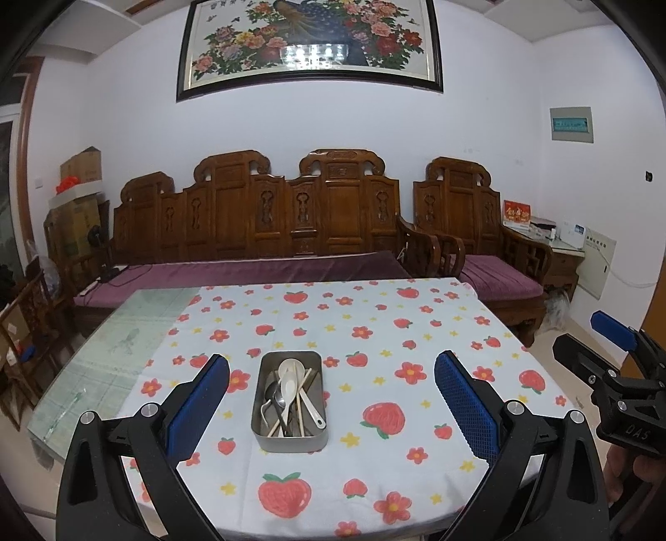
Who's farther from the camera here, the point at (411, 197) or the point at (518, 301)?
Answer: The point at (411, 197).
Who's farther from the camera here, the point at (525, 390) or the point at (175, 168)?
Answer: The point at (175, 168).
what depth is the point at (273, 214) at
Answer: 149 centimetres.
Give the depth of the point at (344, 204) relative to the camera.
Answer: 150 centimetres.
